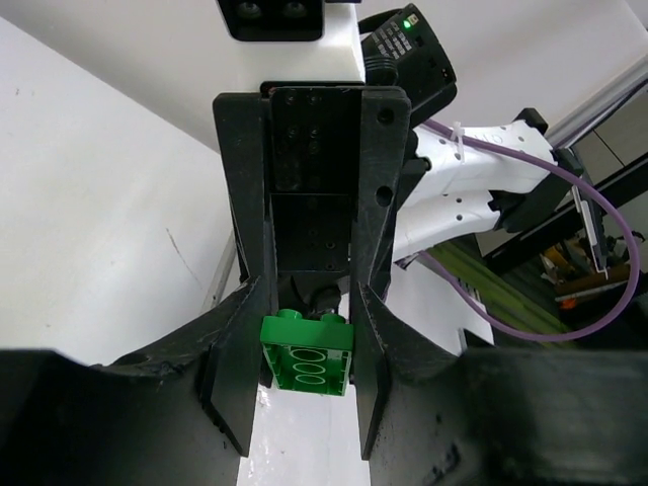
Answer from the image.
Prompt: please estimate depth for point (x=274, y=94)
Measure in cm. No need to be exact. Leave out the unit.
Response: 17

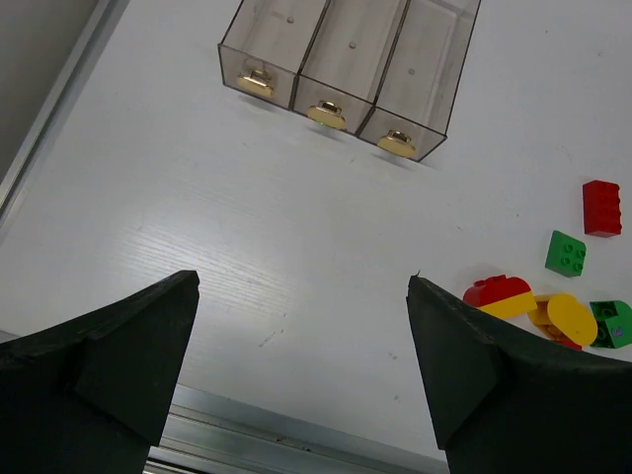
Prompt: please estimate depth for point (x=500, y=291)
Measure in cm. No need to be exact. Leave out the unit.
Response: 39

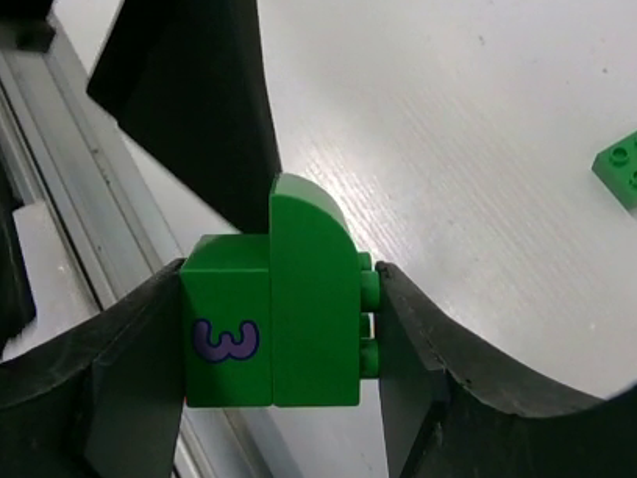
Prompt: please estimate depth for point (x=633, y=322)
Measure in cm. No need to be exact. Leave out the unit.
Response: 32

